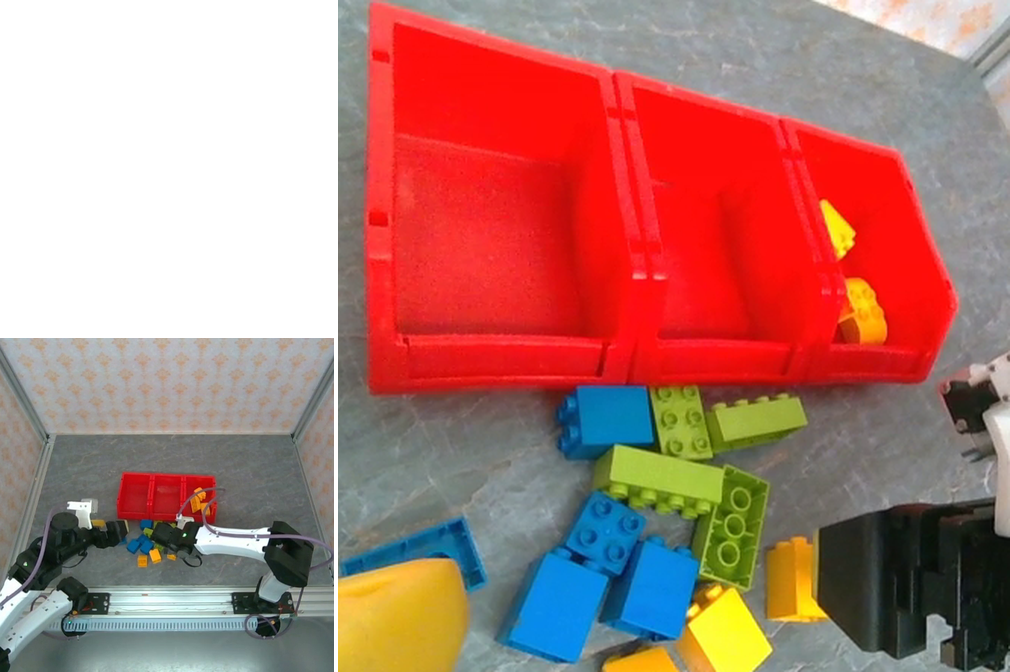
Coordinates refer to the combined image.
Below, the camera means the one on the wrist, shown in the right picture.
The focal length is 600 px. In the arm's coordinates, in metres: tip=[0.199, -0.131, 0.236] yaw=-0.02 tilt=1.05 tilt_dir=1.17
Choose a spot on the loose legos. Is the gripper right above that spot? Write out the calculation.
Loose legos: at (664, 479)
Where the gripper would land: (481, 646)
Error right in the image ≈ 0.069 m
Error up in the image ≈ 0.080 m
Image right, in the arm's axes = (cos(yaw), sin(yaw)) = (cos(-0.02), sin(-0.02)) = (1.000, -0.020)
Image up, in the arm's axes = (-sin(yaw), cos(yaw)) = (0.020, 1.000)
Move = error right × image right + error up × image up = 0.069 × (1.000, -0.020) + 0.080 × (0.020, 1.000) = (0.071, 0.079) m
New position = tip + move = (0.199, -0.131) + (0.071, 0.079) = (0.270, -0.052) m
Distance to move = √(0.071² + 0.079²) = 0.106 m
Lined up (within 0.02 m)? 0.106 ≥ 0.02, so no
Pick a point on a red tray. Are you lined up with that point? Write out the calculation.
Red tray: at (496, 357)
Where the gripper would land: (481, 646)
Error right in the image ≈ -0.024 m (measured in the arm's xy plane; from this camera angle, the point appears right of the landing spot)
Error up in the image ≈ 0.121 m
Image right, in the arm's axes = (cos(yaw), sin(yaw)) = (cos(-0.02), sin(-0.02)) = (1.000, -0.020)
Image up, in the arm's axes = (-sin(yaw), cos(yaw)) = (0.020, 1.000)
Move = error right × image right + error up × image up = -0.024 × (1.000, -0.020) + 0.121 × (0.020, 1.000) = (-0.022, 0.121) m
New position = tip + move = (0.199, -0.131) + (-0.022, 0.121) = (0.177, -0.010) m
Distance to move = √((-0.022)² + 0.121²) = 0.123 m
Lined up (within 0.02 m)? 0.123 ≥ 0.02, so no
